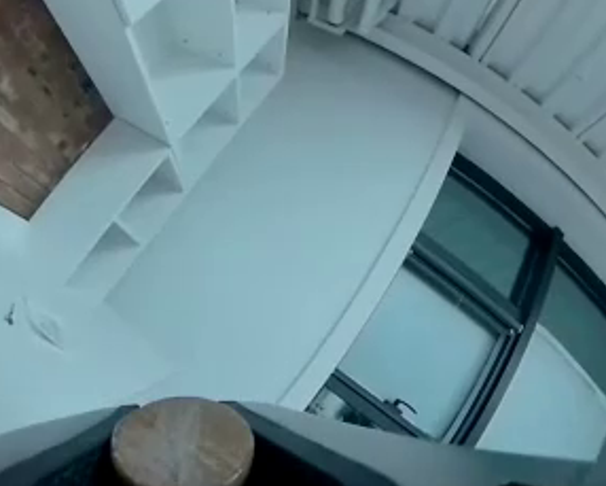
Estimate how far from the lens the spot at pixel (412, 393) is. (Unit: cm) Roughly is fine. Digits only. 165
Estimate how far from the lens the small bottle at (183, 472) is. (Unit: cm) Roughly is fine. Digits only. 7
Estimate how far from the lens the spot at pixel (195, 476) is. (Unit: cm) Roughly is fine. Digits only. 7
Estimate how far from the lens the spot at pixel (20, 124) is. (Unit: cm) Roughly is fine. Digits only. 56
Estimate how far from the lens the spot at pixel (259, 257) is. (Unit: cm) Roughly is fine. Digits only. 132
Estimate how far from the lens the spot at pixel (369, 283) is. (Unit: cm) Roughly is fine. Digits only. 142
